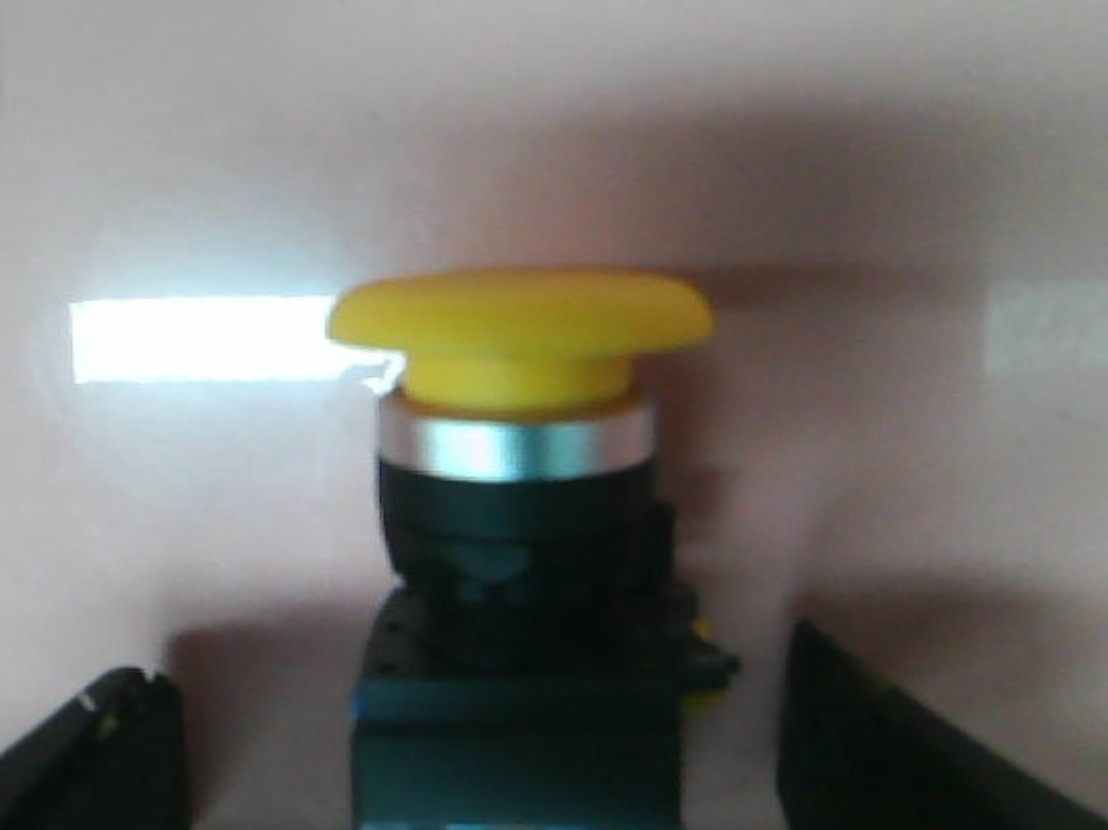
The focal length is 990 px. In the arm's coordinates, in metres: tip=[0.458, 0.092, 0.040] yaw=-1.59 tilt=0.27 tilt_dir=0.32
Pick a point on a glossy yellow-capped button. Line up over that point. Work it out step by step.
Glossy yellow-capped button: pixel (491, 338)
Where the gripper would land: (481, 734)
Error right in the image ≈ 0.004 m
Error up in the image ≈ 0.045 m
Image right, in the arm's axes = (cos(yaw), sin(yaw)) = (cos(-1.59), sin(-1.59)) = (-0.019, -1.000)
Image up, in the arm's axes = (-sin(yaw), cos(yaw)) = (1.000, -0.019)
Move = error right × image right + error up × image up = 0.004 × (-0.019, -1.000) + 0.045 × (1.000, -0.019) = (0.045, -0.005) m
New position = tip + move = (0.458, 0.092) + (0.045, -0.005) = (0.503, 0.087) m
Distance to move = √(0.045² + (-0.005)²) = 0.045 m
Already lined up (within 0.02 m)? 0.045 ≥ 0.02, so no
